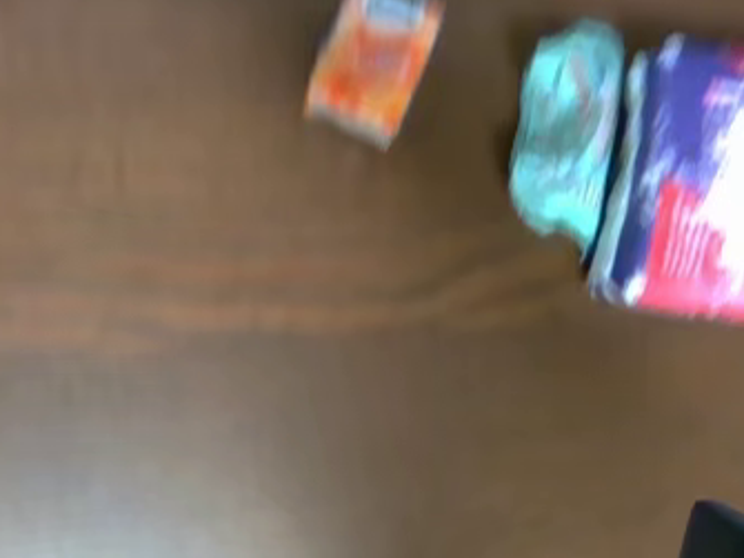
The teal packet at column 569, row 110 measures 4.8 cm across.
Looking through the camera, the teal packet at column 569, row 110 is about 37.9 cm away.
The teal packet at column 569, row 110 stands 4.7 cm high.
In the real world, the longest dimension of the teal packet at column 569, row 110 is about 11.5 cm.
